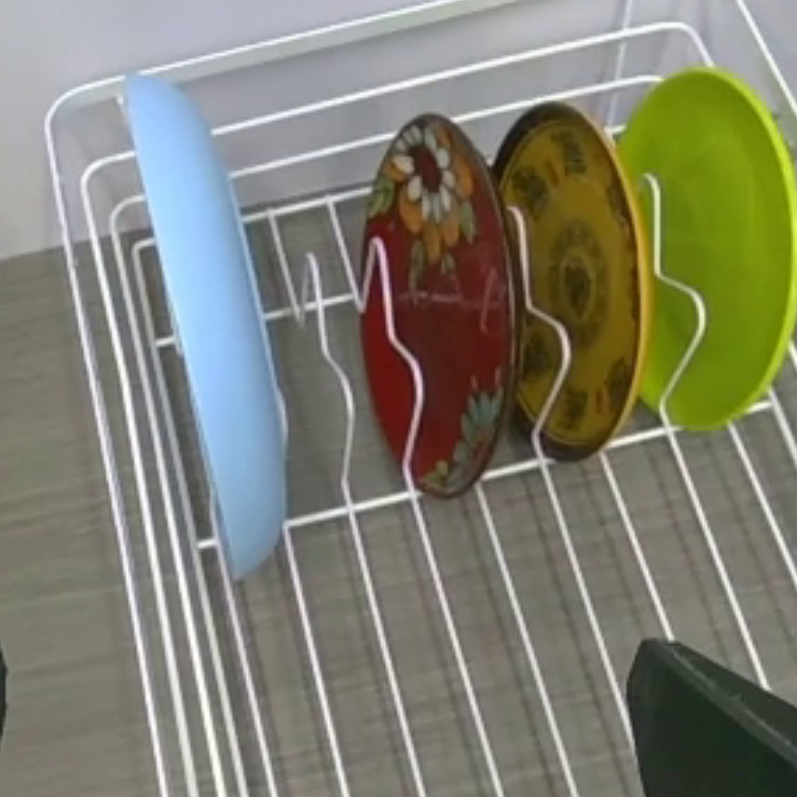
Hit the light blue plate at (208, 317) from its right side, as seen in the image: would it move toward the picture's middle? no
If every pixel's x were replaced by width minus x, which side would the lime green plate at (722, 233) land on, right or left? left
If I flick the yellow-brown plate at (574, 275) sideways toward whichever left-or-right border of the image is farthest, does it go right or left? left
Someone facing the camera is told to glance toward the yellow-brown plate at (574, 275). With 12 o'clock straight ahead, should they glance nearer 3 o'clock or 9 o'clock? 9 o'clock
